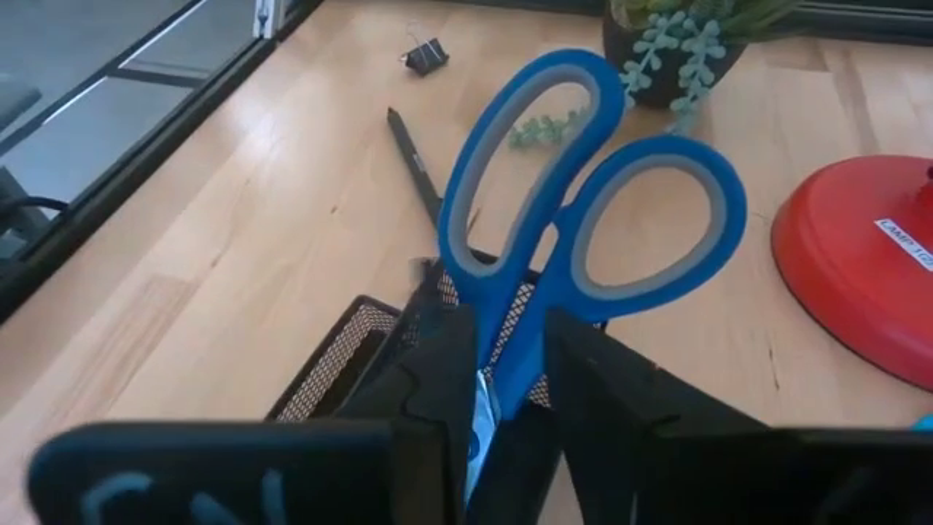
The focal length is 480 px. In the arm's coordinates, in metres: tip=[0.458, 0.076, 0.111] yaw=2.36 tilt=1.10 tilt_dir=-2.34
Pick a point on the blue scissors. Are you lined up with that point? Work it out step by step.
Blue scissors: pixel (487, 283)
Going straight down, the gripper lands at: (503, 421)
Gap right in the image ≈ -0.004 m
Gap up in the image ≈ 0.028 m
Image right, in the arm's axes = (cos(yaw), sin(yaw)) = (cos(2.36), sin(2.36)) = (-0.710, 0.704)
Image up, in the arm's axes = (-sin(yaw), cos(yaw)) = (-0.704, -0.710)
Move = gap right * image right + gap up * image up = -0.004 * (-0.710, 0.704) + 0.028 * (-0.704, -0.710) = (-0.017, -0.023) m
New position = tip + move = (0.458, 0.076) + (-0.017, -0.023) = (0.441, 0.053) m
Distance to move = sqrt((-0.017)^2 + (-0.023)^2) = 0.029 m
Lined up (within 0.02 m)? 0.029 >= 0.02, so no
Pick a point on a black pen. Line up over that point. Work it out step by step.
Black pen: pixel (429, 196)
Going straight down, the gripper lands at: (503, 421)
Gap right in the image ≈ -0.037 m
Gap up in the image ≈ 0.176 m
Image right, in the arm's axes = (cos(yaw), sin(yaw)) = (cos(2.36), sin(2.36)) = (-0.710, 0.704)
Image up, in the arm's axes = (-sin(yaw), cos(yaw)) = (-0.704, -0.710)
Move = gap right * image right + gap up * image up = -0.037 * (-0.710, 0.704) + 0.176 * (-0.704, -0.710) = (-0.098, -0.151) m
New position = tip + move = (0.458, 0.076) + (-0.098, -0.151) = (0.360, -0.075) m
Distance to move = sqrt((-0.098)^2 + (-0.151)^2) = 0.180 m
Already lined up (within 0.02 m)? 0.180 >= 0.02, so no
